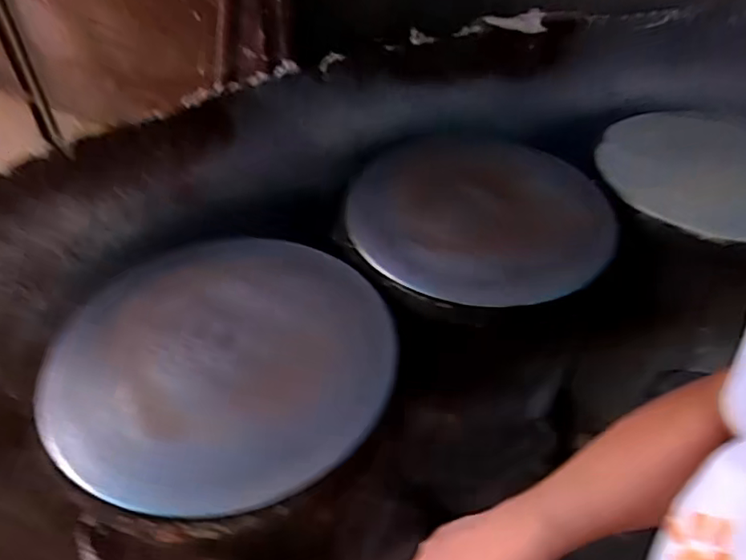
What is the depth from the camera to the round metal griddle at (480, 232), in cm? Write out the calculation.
Opposite edges: (344, 225), (618, 225)
Real size across the line of sight ≈ 39.4 cm
Apparent size = 618 - 344 = 274 px
Focal length ≈ 560 px
Depth = focal length × real size / apparent size = 560 × 39.4 / 274 = 80.5 cm
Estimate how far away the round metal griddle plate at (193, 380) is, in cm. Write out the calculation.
Opposite edges: (37, 375), (396, 373)
Real size across the line of sight ≈ 39.8 cm
Apparent size = √((396 - 37)² + (375 - 373)²) = 359 px
Depth = focal length × real size / apparent size = 560 × 39.8 / 359 = 62.1 cm
